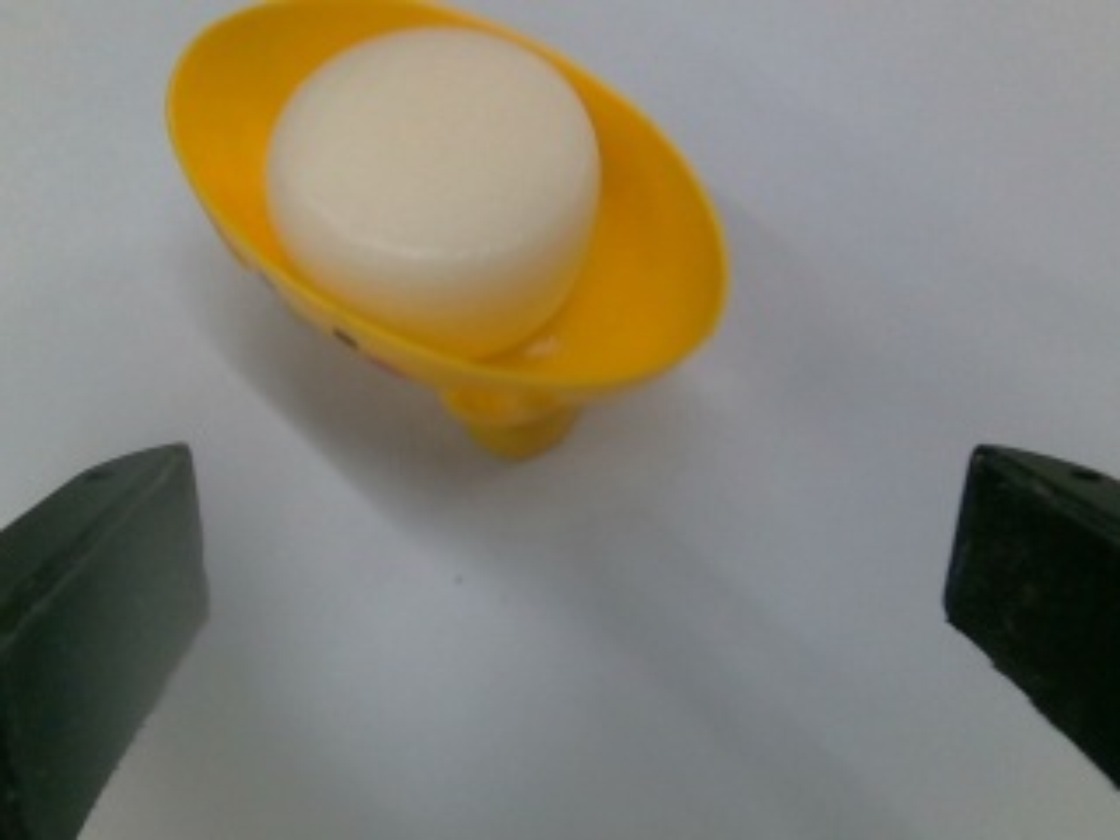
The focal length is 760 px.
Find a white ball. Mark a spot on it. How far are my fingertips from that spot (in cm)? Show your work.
Where the fingertips would meet: pixel (563, 463), depth: about 11.2 cm
White ball: pixel (435, 166), depth: about 14.9 cm
Forward = object depth - fingertip depth = 14.9 - 11.2 = 3.7 cm
Right of the fingertips: about -2.2 cm
Down from the fingertips: about -5.6 cm
Distance = sqrt(forward^2 + right^2 + down^2) = sqrt(3.7^2 + (-2.2)^2 + (-5.6)^2) = 7.1 cm
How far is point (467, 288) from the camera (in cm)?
14.4
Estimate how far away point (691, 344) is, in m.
0.140
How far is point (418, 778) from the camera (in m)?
0.156
